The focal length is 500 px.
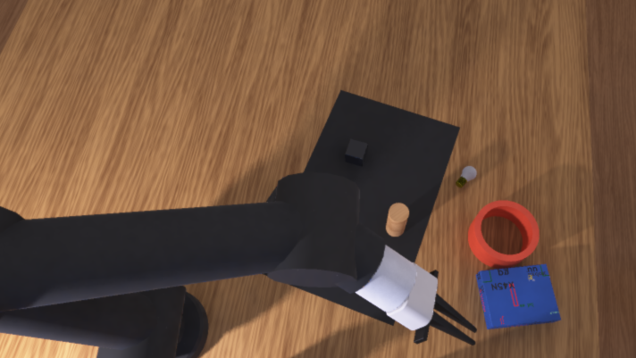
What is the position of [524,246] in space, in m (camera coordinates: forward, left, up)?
(0.755, -0.318, -0.104)

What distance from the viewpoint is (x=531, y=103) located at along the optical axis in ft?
2.859

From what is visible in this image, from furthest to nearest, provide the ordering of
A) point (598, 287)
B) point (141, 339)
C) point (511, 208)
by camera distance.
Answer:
point (598, 287)
point (511, 208)
point (141, 339)

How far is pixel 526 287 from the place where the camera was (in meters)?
0.719

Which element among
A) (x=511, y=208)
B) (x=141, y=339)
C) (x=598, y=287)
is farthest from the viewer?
(x=598, y=287)

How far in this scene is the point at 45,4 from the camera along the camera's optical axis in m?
1.036

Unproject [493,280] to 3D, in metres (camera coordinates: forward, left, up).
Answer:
(0.726, -0.259, -0.150)

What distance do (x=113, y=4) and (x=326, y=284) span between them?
2.590 feet

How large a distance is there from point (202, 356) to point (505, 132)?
61.2 cm

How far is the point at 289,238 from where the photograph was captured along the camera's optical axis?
498mm

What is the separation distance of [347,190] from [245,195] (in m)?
0.344

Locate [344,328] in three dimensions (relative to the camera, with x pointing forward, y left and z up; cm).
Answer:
(74.5, -4.0, -22.4)

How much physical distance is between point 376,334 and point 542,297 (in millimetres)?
247

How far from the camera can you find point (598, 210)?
1706mm

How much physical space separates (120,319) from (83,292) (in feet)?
0.522

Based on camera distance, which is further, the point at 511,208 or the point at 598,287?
the point at 598,287

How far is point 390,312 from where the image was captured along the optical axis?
562mm

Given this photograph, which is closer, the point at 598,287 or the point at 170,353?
the point at 170,353

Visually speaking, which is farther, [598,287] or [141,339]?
[598,287]

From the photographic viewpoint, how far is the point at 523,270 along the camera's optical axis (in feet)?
2.391

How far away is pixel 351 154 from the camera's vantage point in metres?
0.823

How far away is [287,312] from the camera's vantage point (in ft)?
2.496

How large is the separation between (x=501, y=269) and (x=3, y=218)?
2.051 feet
